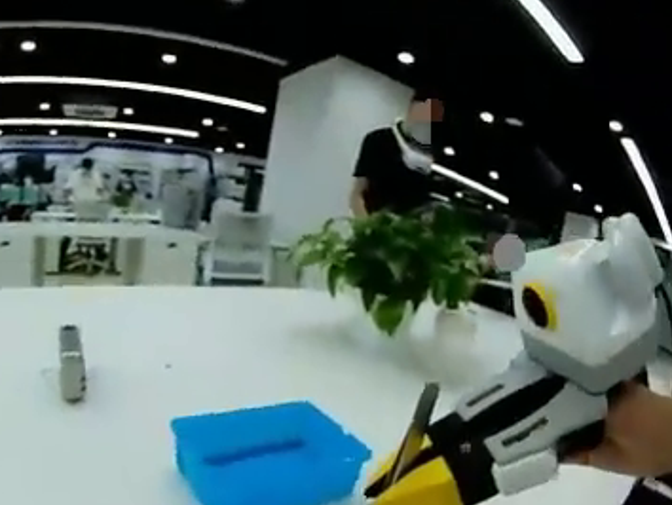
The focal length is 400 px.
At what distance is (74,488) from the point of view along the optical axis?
0.26m

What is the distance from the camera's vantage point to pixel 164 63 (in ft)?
13.29

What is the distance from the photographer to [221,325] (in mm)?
825

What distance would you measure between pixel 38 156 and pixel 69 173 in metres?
0.54

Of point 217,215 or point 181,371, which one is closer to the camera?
point 181,371

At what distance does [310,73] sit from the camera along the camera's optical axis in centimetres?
361.2

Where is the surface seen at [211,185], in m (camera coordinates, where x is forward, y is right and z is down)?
(5.489, -1.733, -1.007)

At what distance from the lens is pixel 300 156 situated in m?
3.66

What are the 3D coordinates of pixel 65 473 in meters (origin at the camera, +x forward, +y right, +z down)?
(0.276, -0.260, 0.201)

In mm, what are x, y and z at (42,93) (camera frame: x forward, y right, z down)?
(4262, -3969, -2527)

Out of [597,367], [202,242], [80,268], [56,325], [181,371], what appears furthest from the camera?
[80,268]

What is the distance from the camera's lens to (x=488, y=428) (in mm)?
200

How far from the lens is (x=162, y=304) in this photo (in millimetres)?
897

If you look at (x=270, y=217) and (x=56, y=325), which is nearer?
(x=56, y=325)

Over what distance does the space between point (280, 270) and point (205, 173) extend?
10.269ft

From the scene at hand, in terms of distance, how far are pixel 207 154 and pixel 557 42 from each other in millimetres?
4820

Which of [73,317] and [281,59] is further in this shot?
[281,59]

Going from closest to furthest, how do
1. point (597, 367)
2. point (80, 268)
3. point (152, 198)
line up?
1. point (597, 367)
2. point (80, 268)
3. point (152, 198)

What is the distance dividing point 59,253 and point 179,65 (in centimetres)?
272.2

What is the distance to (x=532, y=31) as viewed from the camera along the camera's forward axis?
252.0 centimetres

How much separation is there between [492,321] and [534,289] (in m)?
1.42

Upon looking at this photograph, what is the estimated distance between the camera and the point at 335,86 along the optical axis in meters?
3.31

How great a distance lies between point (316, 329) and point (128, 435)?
1.944ft
